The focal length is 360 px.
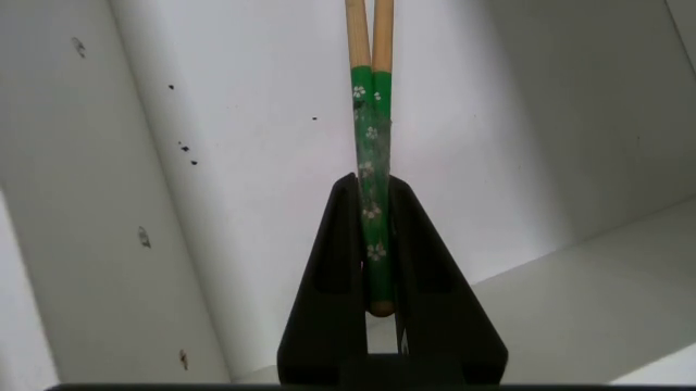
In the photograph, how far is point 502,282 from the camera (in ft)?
0.73

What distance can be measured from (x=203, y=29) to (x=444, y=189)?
0.20m

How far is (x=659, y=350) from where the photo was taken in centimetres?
11.6

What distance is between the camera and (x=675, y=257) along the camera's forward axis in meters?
0.18

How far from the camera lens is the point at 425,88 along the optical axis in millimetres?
249

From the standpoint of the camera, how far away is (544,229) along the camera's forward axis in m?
0.24

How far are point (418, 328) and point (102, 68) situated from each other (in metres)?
0.21

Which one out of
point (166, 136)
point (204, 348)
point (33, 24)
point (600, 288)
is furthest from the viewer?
point (166, 136)

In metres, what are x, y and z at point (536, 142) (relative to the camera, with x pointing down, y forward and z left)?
(-0.040, 0.251, -0.136)

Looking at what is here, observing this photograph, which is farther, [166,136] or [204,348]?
[166,136]

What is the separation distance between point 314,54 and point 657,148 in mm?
256

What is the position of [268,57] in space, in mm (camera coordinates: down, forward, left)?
(-97, 243, 53)

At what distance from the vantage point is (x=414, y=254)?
0.10 m

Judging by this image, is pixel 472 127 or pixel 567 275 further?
pixel 472 127

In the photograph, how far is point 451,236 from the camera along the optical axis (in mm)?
240

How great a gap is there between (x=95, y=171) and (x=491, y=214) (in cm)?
22.8

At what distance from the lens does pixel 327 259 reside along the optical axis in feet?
0.31

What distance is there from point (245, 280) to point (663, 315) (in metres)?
0.21

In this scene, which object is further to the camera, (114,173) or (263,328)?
(263,328)

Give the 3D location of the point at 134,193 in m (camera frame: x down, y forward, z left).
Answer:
(-0.002, 0.179, 0.107)

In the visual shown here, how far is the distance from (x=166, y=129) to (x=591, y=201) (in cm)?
29.5

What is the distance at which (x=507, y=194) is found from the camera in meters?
0.25

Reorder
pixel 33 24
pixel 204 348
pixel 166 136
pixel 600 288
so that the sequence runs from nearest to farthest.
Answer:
pixel 33 24, pixel 600 288, pixel 204 348, pixel 166 136
